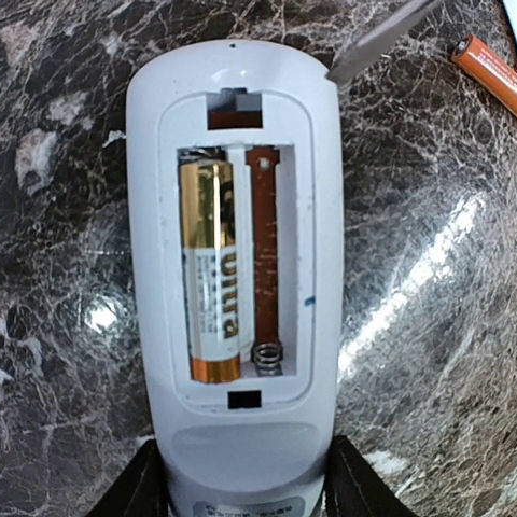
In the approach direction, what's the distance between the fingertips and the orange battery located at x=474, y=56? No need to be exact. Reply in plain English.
The axial distance from the jaws to the orange battery located at x=474, y=56 is 3 cm.
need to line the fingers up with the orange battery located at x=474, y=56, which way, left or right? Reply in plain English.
For alignment with the orange battery located at x=474, y=56, the direction of travel is right.
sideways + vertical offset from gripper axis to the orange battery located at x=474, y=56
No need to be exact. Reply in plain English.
In the gripper frame, pointing the fingers straight at the orange battery located at x=474, y=56 calls for a shift of 6 cm to the right and 11 cm up.
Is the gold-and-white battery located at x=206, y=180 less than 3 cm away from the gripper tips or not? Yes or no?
no
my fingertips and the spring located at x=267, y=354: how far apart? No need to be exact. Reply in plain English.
The straight-line distance between the gripper tips and the spring located at x=267, y=354 is 4 cm.
